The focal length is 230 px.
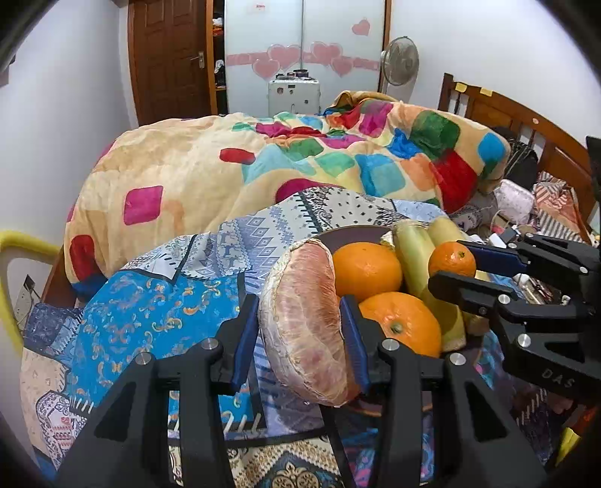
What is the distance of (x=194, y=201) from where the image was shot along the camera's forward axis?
14.86 inches

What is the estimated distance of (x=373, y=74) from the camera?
162.2cm

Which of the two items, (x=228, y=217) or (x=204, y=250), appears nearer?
(x=204, y=250)

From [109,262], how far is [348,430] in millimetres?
510

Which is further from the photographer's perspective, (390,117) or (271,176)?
(390,117)

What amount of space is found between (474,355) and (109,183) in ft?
2.238

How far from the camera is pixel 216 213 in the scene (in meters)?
0.378

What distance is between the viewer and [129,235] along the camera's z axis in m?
0.348

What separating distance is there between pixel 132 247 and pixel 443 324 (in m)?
0.468

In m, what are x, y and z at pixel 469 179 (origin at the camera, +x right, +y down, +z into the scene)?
(0.425, -0.158, 0.456)

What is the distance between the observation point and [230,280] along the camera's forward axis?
21.4cm

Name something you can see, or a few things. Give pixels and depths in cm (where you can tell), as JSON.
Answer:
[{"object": "patchwork blanket", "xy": [338, 165], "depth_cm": 47.4}, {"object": "patterned cloth", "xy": [158, 323], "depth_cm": 17.2}, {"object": "door", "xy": [169, 60]}, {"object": "fan", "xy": [400, 60], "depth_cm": 114.1}]

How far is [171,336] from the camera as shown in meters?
0.167

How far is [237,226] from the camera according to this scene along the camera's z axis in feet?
1.096

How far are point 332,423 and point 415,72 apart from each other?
202.9 cm

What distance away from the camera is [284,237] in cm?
33.8

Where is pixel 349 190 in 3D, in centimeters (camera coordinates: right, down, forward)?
(8.7, -9.3, 40.4)

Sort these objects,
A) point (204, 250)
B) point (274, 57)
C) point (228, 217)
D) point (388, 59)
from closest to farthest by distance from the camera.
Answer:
1. point (204, 250)
2. point (228, 217)
3. point (388, 59)
4. point (274, 57)
